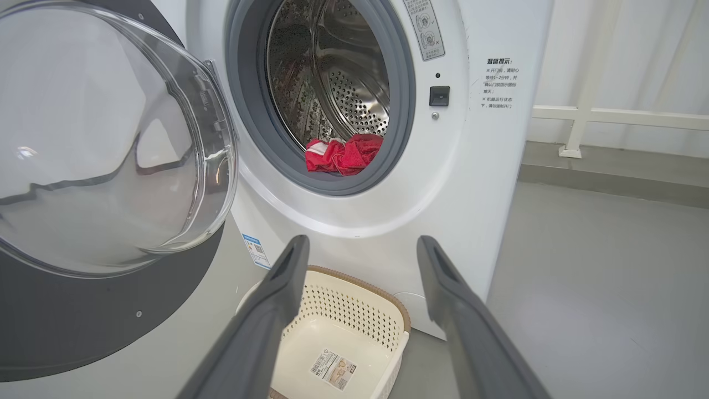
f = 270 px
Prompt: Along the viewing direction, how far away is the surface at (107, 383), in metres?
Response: 0.528 metres

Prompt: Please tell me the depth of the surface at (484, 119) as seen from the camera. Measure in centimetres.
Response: 28.6 centimetres

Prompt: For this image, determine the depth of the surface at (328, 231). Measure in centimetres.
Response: 52.5 centimetres

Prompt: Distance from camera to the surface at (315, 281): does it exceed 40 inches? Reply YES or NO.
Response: NO

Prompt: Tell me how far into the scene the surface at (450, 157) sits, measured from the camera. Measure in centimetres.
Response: 33.9 centimetres

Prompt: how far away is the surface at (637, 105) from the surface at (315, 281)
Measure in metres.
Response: 1.148 metres

